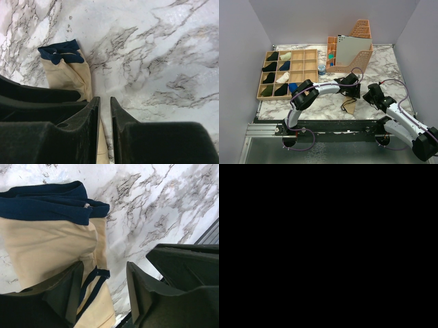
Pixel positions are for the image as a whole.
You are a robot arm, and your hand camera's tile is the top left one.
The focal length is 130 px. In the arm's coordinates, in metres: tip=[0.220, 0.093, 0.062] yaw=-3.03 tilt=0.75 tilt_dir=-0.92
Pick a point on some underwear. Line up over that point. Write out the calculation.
Underwear: at (66, 73)
Going straight down, the gripper lands at: (121, 88)
Offset right in the image: about -0.067 m
Offset up in the image: about 0.024 m
Image right, in the arm's axes = (cos(yaw), sin(yaw)) = (cos(-3.03), sin(-3.03)) = (-0.994, -0.111)
Image up, in the arm's axes = (-sin(yaw), cos(yaw)) = (0.111, -0.994)
Move = offset right * image right + offset up * image up = -0.067 * (-0.994, -0.111) + 0.024 * (0.111, -0.994) = (0.069, -0.016) m
Goal = tip + move = (0.220, 0.093) + (0.069, -0.016) = (0.289, 0.077) m
Distance to move = sqrt(0.069^2 + (-0.016)^2) = 0.071 m
Already lined up (within 0.02 m)? 0.071 >= 0.02, so no
